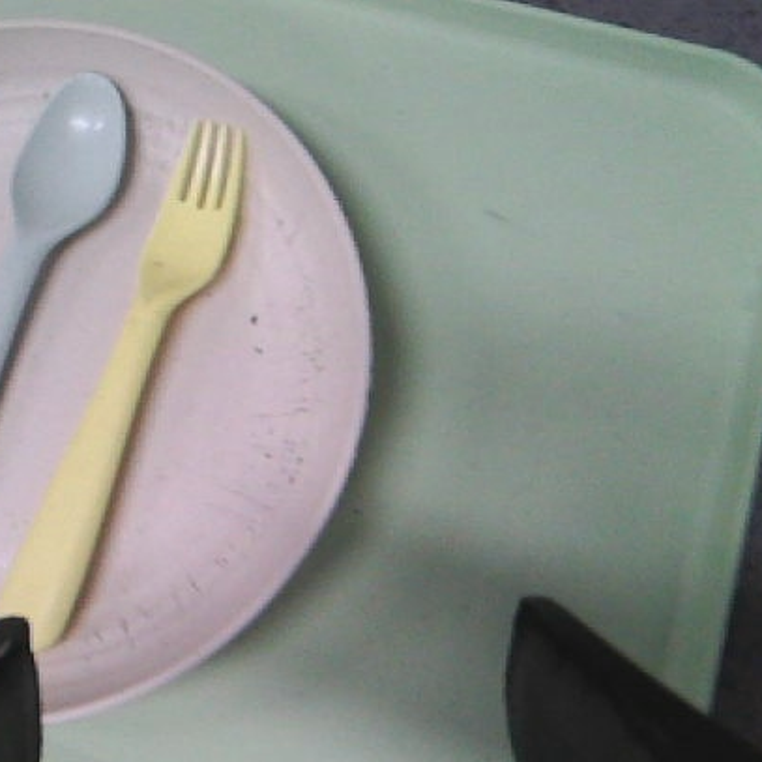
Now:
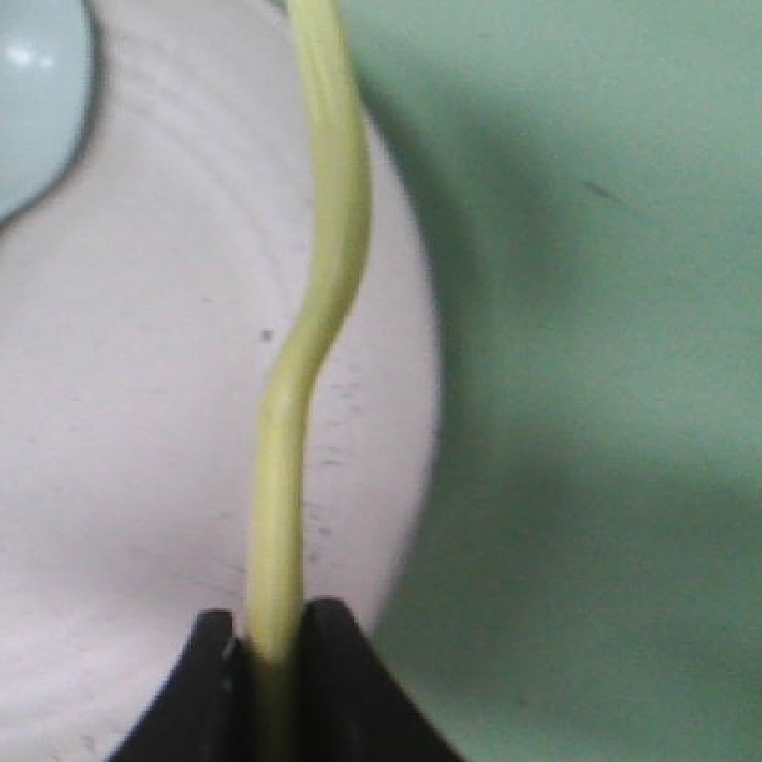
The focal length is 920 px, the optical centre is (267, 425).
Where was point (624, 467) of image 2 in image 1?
[523, 412]
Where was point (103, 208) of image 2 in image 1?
[137, 233]
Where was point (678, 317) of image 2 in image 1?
[559, 303]
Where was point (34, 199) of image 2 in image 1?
[88, 227]
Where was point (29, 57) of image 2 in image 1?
[87, 130]
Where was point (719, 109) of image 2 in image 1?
[582, 157]
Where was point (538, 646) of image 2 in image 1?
[463, 548]
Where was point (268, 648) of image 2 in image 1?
on the gripper
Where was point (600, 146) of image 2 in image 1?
[495, 185]
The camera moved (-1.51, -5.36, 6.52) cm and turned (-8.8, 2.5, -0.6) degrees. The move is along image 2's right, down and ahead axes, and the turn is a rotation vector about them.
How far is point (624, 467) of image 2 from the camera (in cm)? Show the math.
Same point in image 1: (523, 412)
Lens distortion: small
Corrected for the turn = (523, 412) rotated by (8.8, -2.5, 0.6) degrees = (484, 273)
Disparity in y = 273 - 467 = -194 px
Pixels from centre = 273 - 425 = -152 px
Depth = (focal length · move down - pixels from centre · move ahead) / disparity = (920 · (-5.36) - (-152) · 6.52) / (-194) = (-4931.2 - (-991.04)) / (-194) = -3940.16 / (-194) = 20.3 cm
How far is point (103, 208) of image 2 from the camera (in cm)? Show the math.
Same point in image 1: (137, 233)
Lens distortion: small
Corrected for the turn = (137, 233) rotated by (8.8, -2.5, 0.6) degrees = (92, 76)
Disparity in y = 76 - 208 = -132 px
Pixels from centre = 76 - 425 = -349 px
Depth = (focal length · move down - pixels from centre · move ahead) / disparity = (920 · (-5.36) - (-349) · 6.52) / (-132) = (-4931.2 - (-2275.48)) / (-132) = -2655.72 / (-132) = 20.1 cm
